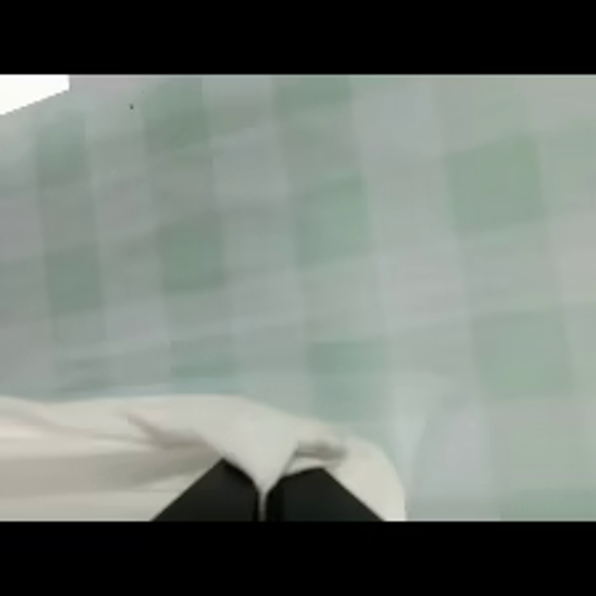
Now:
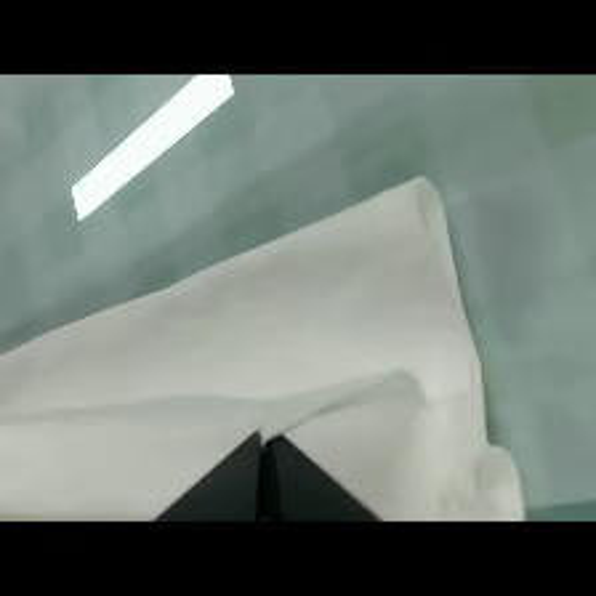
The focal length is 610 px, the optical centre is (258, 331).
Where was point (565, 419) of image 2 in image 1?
out of view
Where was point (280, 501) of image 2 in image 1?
on the gripper
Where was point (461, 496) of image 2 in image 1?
out of view
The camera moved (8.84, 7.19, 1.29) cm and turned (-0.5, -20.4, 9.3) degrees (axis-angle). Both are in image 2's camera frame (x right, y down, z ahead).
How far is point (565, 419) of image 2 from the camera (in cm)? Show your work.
Same point in image 1: out of view, so can't triangulate
Estimated depth ≈ 21.2 cm
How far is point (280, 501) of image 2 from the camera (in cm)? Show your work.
Same point in image 1: it moves with the camera, so can't triangulate
Estimated depth ≈ 14.7 cm
